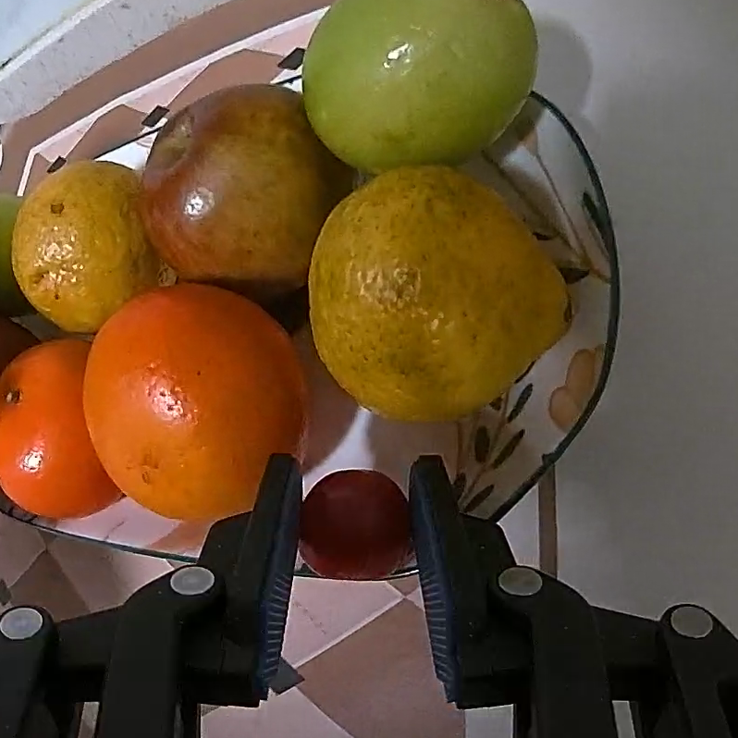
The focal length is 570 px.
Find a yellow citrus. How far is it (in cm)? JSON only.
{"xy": [423, 294], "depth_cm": 10.8}
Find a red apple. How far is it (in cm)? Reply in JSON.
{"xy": [238, 188], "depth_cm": 14.0}
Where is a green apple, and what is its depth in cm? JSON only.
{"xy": [423, 63], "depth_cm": 11.5}
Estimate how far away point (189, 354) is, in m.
0.128
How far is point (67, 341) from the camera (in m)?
0.177
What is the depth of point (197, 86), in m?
0.260
